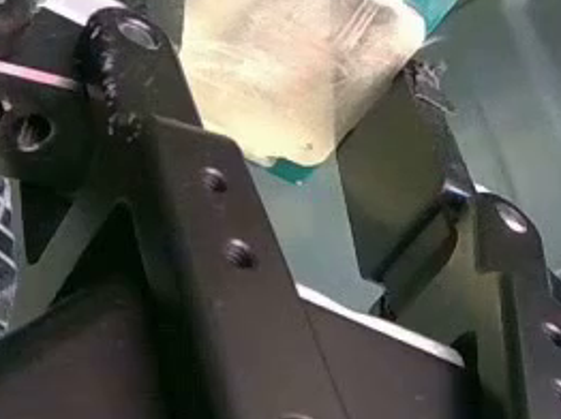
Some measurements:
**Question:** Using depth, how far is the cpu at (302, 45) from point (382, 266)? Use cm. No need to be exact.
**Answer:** 4 cm.

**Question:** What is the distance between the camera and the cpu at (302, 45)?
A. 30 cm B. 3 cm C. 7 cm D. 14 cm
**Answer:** D.

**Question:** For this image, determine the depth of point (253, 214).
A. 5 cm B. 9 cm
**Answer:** B.

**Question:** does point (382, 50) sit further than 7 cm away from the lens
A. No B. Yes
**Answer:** B.

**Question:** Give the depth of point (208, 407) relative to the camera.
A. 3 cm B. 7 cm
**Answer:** B.

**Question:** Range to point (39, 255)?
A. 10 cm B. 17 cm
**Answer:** A.

